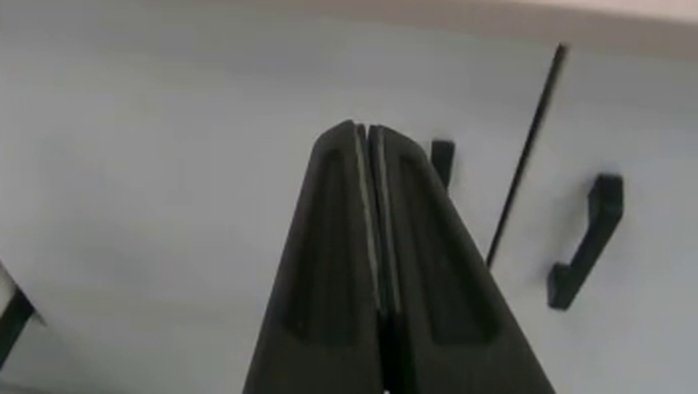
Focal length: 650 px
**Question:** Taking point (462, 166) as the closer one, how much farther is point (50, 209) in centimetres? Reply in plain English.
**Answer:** That's about 11.3 cm.

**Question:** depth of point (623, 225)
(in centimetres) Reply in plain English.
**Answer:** 34.5 cm from the camera.

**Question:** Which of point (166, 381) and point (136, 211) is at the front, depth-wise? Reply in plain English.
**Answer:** Point (136, 211) is closest.

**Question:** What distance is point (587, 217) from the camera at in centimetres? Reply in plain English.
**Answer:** About 34.8 cm from the camera.

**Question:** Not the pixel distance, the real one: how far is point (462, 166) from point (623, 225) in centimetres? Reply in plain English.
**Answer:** My estimate is 9.1 cm.

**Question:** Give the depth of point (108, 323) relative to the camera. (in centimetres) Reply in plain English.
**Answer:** About 59.8 cm from the camera.

